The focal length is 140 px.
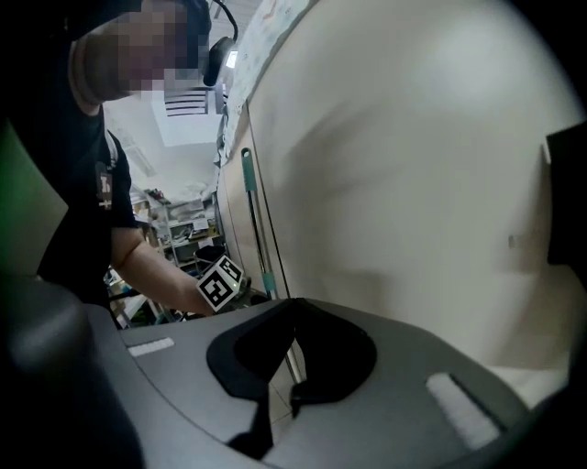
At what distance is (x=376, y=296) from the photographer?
177 millimetres

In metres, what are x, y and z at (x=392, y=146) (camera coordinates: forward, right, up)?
(0.113, 0.099, 0.088)

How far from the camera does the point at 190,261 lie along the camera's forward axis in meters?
2.365

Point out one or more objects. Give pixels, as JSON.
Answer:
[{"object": "pole", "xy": [259, 241]}]

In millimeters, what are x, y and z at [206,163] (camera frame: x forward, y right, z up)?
(2156, -1650, 1256)

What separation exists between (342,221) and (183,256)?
3.173m

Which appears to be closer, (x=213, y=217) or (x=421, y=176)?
(x=421, y=176)

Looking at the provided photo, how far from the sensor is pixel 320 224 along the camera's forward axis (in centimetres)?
23.8

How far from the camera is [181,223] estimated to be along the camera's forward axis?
231.6 cm

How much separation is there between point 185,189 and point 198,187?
0.856 feet

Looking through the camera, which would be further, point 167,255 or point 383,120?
point 167,255

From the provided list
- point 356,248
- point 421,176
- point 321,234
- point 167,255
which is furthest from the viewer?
point 167,255

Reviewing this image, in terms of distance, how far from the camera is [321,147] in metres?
0.187

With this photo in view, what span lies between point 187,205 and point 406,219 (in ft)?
10.783

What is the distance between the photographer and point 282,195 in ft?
1.037

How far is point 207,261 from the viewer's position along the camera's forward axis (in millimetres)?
1799

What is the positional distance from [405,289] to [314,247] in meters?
0.171

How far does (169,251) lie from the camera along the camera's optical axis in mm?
2155
